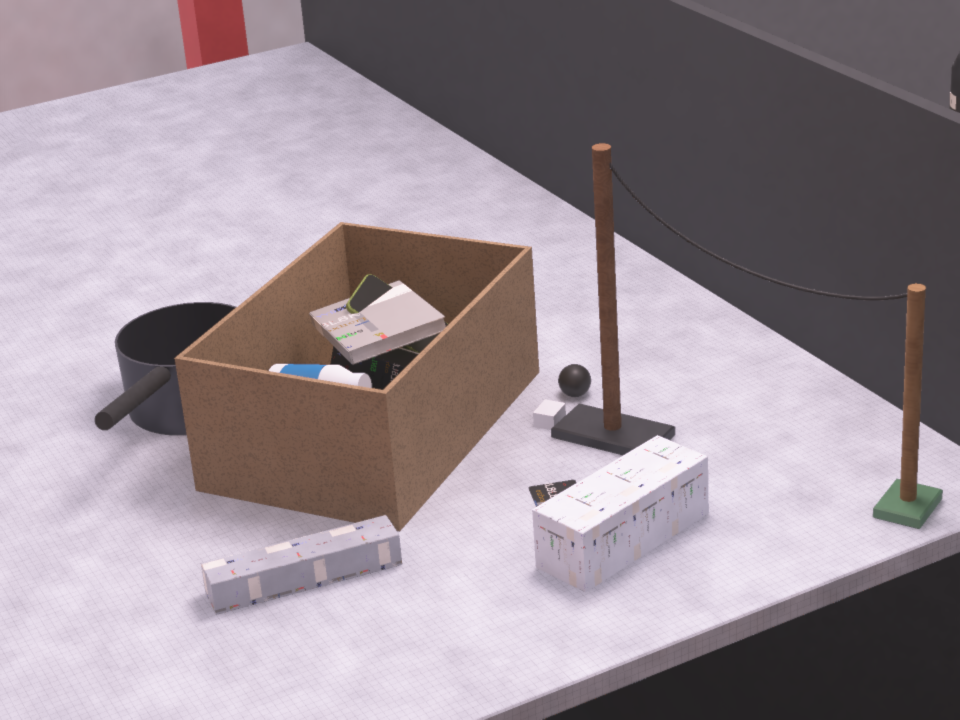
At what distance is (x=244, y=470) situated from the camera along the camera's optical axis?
2167mm

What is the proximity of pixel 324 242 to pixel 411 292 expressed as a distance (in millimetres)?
147

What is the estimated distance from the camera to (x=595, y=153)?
6.845 feet

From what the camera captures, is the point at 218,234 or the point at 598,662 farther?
the point at 218,234

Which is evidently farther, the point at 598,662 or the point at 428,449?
the point at 428,449

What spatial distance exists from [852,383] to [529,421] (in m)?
0.389

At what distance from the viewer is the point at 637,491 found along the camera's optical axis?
2014 mm

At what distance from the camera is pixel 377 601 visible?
1997 millimetres

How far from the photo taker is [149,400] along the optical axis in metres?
2.317

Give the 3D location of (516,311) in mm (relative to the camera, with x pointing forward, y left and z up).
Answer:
(2316, -43, 57)

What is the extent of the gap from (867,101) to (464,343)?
520 mm

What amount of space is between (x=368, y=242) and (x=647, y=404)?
0.404 metres

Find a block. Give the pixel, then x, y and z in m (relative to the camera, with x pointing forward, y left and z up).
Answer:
[548, 414], at (2.276, -0.080, -0.063)

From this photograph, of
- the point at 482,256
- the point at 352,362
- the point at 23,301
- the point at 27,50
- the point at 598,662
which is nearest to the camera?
the point at 598,662

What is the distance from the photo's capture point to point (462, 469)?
221.7 centimetres

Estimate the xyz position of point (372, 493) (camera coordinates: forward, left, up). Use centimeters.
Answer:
(210.2, 11.5, -14.3)

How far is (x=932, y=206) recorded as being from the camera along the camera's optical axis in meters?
2.113

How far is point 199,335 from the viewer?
2450mm
